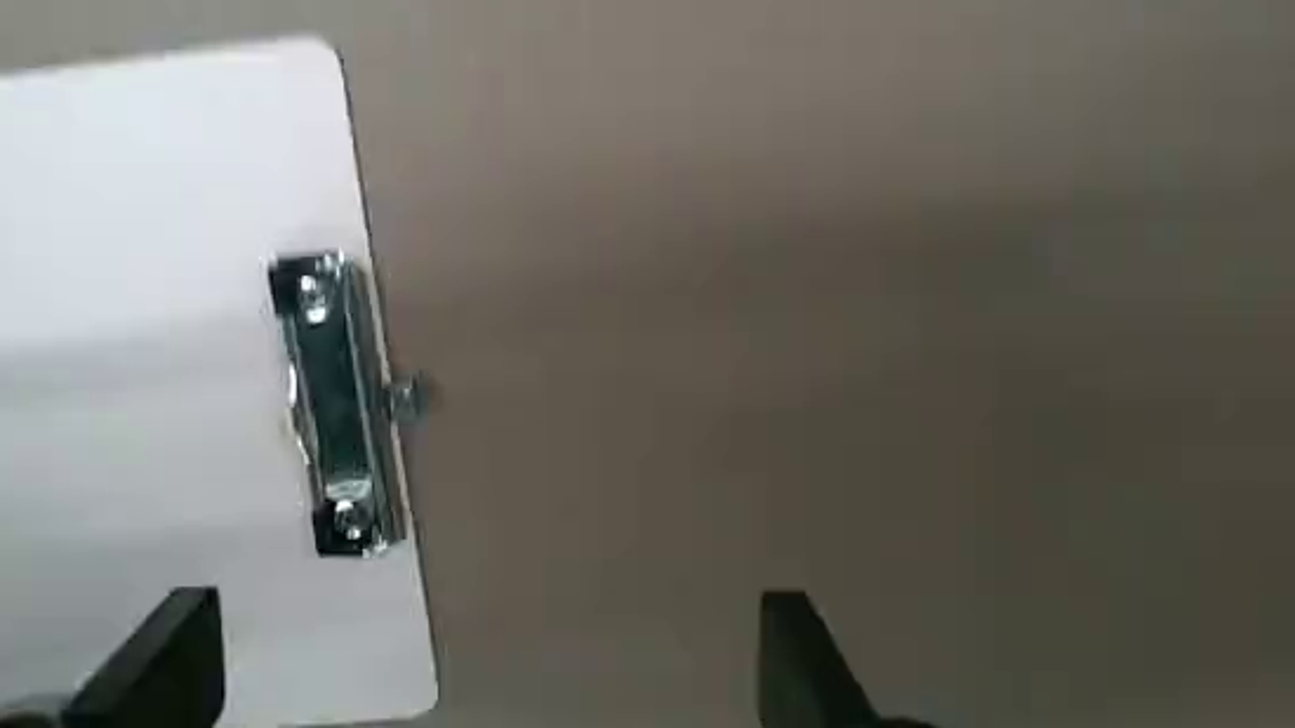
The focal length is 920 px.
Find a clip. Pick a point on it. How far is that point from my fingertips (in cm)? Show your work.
Where the fingertips would meet: pixel (497, 604), depth: about 15.6 cm
Clip: pixel (335, 404), depth: about 27.6 cm
Forward = object depth - fingertip depth = 27.6 - 15.6 = 12.0 cm
Right of the fingertips: about -5.5 cm
Down from the fingertips: about -2.2 cm
Straight-line distance = sqrt(forward^2 + right^2 + down^2) = sqrt(12.0^2 + (-5.5)^2 + (-2.2)^2) = 13.4 cm
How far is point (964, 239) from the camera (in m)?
0.268
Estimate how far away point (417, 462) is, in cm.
28.9
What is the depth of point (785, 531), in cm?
29.1
